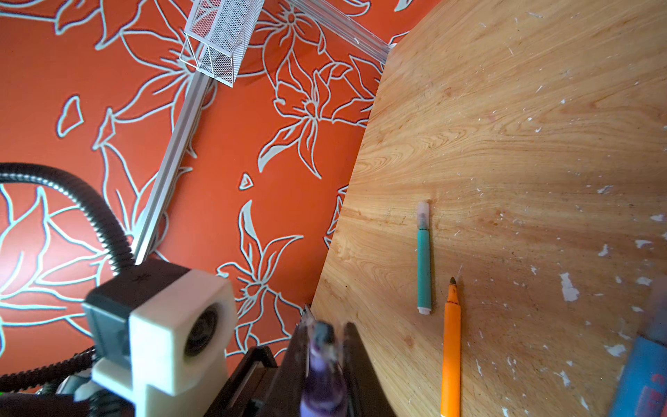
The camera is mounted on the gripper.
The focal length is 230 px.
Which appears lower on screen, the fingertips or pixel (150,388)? pixel (150,388)
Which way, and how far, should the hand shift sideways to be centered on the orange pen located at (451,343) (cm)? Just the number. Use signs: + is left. -12.6
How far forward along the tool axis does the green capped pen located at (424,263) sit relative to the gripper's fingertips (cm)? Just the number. 16.9
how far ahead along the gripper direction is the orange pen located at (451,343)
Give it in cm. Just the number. 8.5
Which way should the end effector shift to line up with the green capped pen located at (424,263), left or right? right
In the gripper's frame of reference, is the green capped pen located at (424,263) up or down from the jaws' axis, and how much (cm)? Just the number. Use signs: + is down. +11.2
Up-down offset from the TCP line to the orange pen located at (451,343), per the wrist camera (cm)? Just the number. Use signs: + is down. +13.4
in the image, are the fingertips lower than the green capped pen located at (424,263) yes
